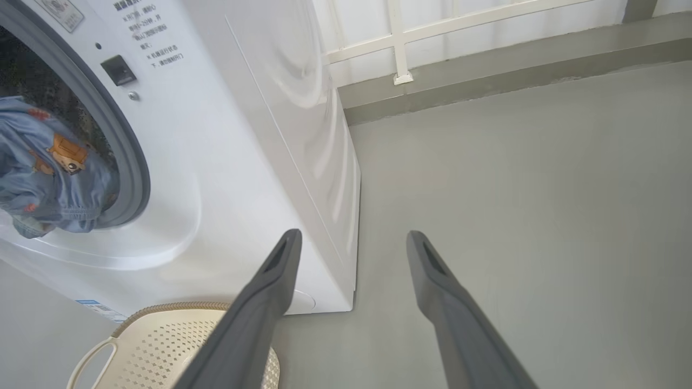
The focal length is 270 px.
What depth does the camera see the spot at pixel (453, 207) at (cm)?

56.2 centimetres

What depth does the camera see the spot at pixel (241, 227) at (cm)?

30.7 centimetres

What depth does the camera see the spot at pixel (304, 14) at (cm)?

41.2 centimetres

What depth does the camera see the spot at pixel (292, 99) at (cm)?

32.1 centimetres

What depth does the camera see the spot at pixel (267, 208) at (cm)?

28.2 centimetres

